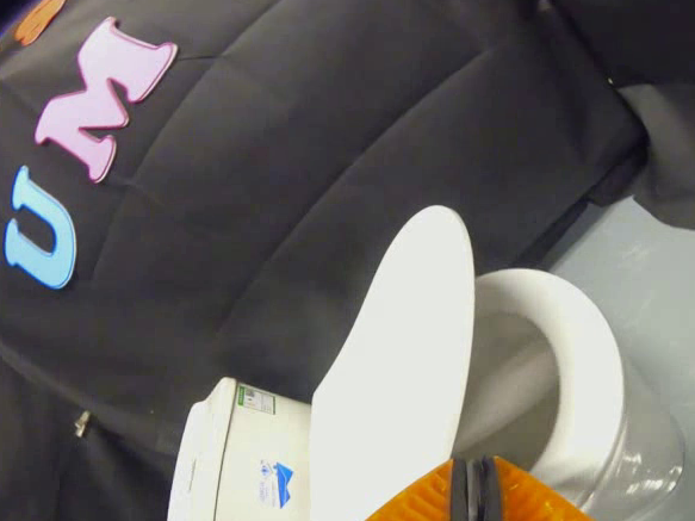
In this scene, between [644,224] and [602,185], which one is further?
[602,185]

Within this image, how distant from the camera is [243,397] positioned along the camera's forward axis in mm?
574

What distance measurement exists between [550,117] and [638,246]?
1.332 ft

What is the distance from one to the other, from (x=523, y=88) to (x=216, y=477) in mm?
993

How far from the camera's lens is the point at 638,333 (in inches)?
22.80

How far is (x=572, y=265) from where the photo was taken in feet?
2.765

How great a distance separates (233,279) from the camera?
0.930m

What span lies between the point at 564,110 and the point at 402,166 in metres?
0.413

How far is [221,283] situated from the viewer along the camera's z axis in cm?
93.3

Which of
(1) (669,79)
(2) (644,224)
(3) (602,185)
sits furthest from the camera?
(3) (602,185)

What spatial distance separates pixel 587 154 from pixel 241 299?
0.967 metres

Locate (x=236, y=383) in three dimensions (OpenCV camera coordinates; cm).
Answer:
(-19.9, 22.2, 59.7)

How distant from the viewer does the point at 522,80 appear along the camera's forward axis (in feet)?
2.277

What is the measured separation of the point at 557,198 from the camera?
2.799 feet

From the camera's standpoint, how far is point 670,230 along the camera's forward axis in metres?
0.630

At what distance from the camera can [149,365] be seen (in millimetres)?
1066

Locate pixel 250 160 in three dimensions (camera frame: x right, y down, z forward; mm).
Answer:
(-217, -240, 775)

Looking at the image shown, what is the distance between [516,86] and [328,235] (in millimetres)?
568

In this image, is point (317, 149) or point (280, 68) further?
point (317, 149)

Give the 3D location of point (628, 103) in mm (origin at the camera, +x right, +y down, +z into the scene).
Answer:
(665, -500, 710)

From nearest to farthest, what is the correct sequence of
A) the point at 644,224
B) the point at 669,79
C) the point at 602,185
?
the point at 669,79 → the point at 644,224 → the point at 602,185

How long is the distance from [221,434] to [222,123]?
2.124 feet
